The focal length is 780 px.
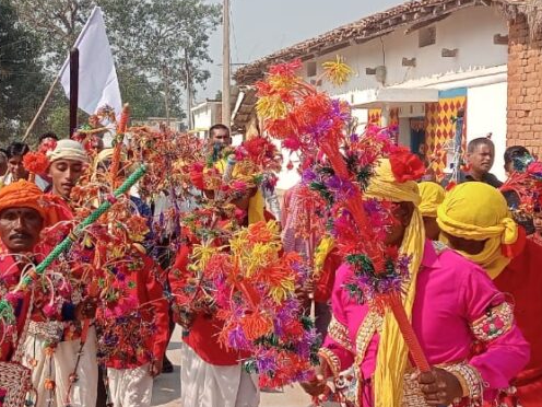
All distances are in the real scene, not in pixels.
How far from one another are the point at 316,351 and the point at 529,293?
962mm

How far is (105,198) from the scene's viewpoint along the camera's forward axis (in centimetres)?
394

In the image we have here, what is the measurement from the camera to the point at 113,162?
4313mm

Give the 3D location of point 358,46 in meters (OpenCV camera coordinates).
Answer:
(2.02, -3.66, 18.64)

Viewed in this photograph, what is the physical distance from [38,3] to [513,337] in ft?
143

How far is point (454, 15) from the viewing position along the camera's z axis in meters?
14.3

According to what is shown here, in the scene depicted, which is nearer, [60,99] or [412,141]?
[412,141]

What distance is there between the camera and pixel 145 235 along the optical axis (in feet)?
14.2

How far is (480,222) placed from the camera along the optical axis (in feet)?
10.4

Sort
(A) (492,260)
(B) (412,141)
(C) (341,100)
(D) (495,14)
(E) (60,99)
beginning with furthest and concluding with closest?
(E) (60,99)
(B) (412,141)
(D) (495,14)
(A) (492,260)
(C) (341,100)

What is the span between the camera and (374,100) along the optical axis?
50.4 feet

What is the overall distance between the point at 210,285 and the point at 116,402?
1328 millimetres

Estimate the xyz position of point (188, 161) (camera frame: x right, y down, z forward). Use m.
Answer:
(-0.48, -0.24, 4.47)

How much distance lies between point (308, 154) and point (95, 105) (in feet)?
20.4

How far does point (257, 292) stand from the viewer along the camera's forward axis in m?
3.33

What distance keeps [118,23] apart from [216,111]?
13384mm

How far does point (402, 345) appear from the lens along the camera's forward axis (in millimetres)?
2731

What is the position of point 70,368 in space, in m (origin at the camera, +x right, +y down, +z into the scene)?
(-1.09, 0.89, 4.15)

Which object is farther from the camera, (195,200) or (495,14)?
(495,14)

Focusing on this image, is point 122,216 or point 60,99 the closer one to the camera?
point 122,216

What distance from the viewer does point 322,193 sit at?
101 inches

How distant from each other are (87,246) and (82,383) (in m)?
0.85

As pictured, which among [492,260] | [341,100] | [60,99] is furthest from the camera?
[60,99]
